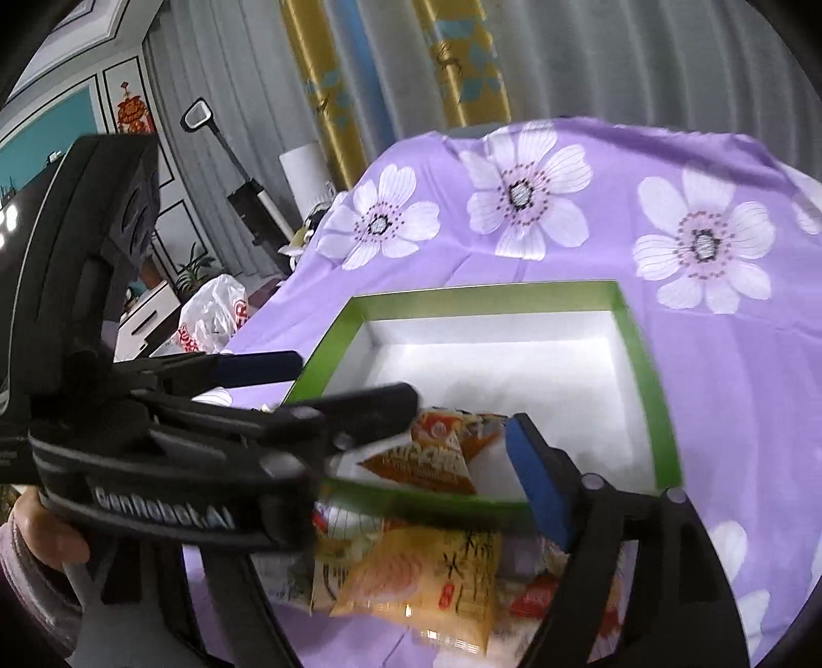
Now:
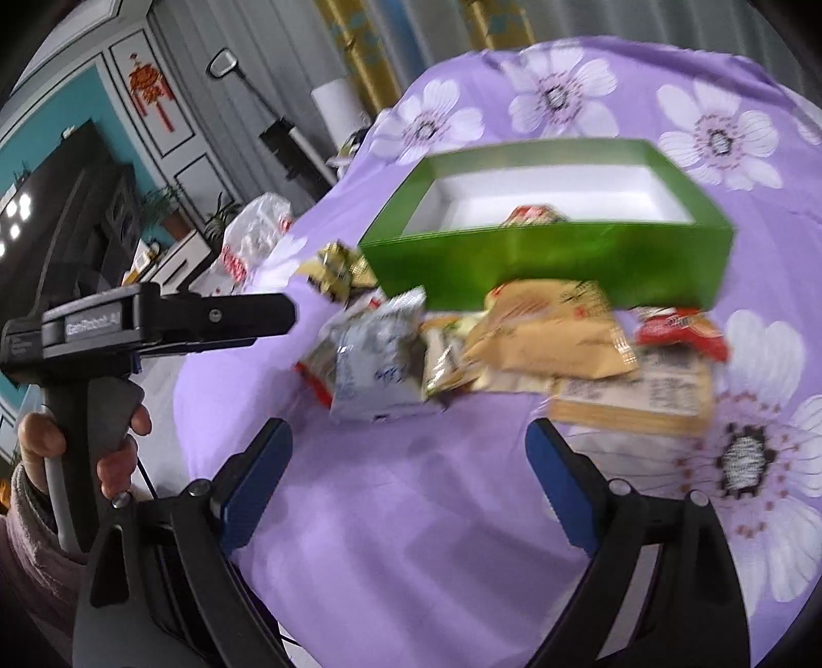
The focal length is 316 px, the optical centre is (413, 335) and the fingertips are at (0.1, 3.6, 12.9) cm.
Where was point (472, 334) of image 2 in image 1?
[353, 572]
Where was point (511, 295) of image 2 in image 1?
[389, 552]
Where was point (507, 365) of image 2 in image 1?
[375, 613]
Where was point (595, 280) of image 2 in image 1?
[487, 533]
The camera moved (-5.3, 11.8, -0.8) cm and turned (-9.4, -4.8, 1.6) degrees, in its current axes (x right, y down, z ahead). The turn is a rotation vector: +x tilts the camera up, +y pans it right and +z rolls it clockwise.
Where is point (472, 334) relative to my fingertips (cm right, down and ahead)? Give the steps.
In image 1: (353, 572)
Lens distortion: too large to triangulate
Estimated depth ~ 17.4 cm
Right of the camera = (x - centre x) * depth / focal length = (472 - 413) * 17.4 / 316 = 3.2 cm
Down from the camera = (y - centre y) * depth / focal length = (334 - 335) * 17.4 / 316 = -0.1 cm
Offset = (right, down, depth) - fingertips = (3.2, -0.1, 17.4) - (0.1, 3.6, 12.9) = (3.1, -3.7, 4.5) cm
Would closing now pinch that exact spot? no
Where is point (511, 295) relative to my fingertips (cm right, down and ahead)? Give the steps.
In image 1: (389, 552)
Lens distortion: too large to triangulate
Estimated depth ~ 17.5 cm
Right of the camera ~ 5.7 cm
Down from the camera ~ -2.3 cm
Offset = (right, down, depth) - fingertips = (5.7, -2.3, 17.5) - (0.1, 3.6, 12.9) = (5.6, -5.9, 4.6) cm
Would closing now pinch that exact spot? no
